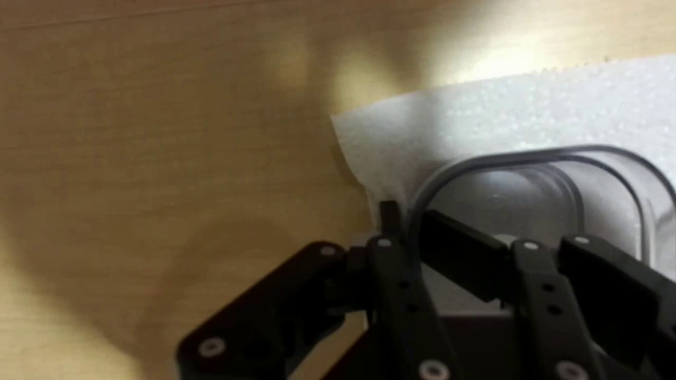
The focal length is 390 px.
Which one is deeper in the image, point column 151, row 105 or point column 203, row 341? Point column 151, row 105
Which one is deeper in the image, point column 302, row 204 or point column 273, row 362? Point column 302, row 204
In this picture, how far from the camera is point column 522, row 71? 160 mm
Say whether point column 166, row 153 is located less than 70 mm from the camera that shot this. Reply YES or NO. NO
Depth of point column 283, row 68 from the viewer? 170 mm
How far is point column 283, row 68 to point column 273, row 362? 125 mm
